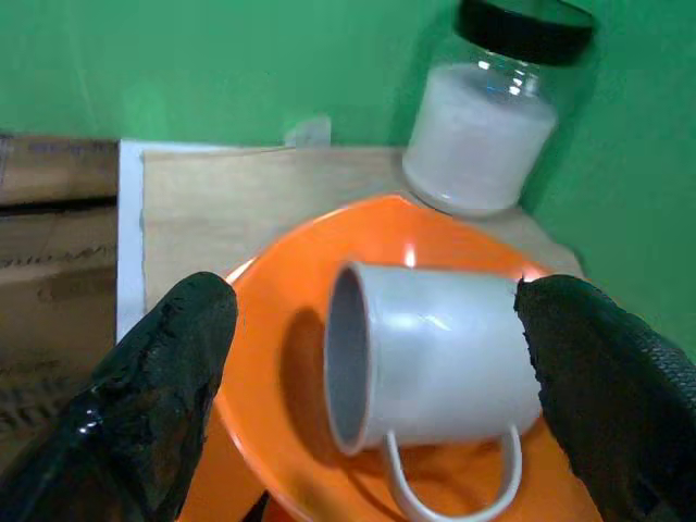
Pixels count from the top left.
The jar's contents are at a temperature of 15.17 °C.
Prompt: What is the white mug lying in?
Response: An orange bowl

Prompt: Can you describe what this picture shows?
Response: A white mug lies on its side in an orange bowl between two dark gripper fingers, with a black-lidded jar of white contents behind it and cardboard to the left, against a green background.

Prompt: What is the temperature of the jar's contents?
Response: The jar's contents are at 15.17 °C.

Prompt: Need the farther of the spot at pixel (248, 126) and the small orange plate at (285, 327) from the camera.
Response: The spot at pixel (248, 126)

Prompt: Let me know the depth of the spot at pixel (371, 282). Measure in cm. Roughly is fine.
Response: Around 17 cm

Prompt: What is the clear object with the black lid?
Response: A jar

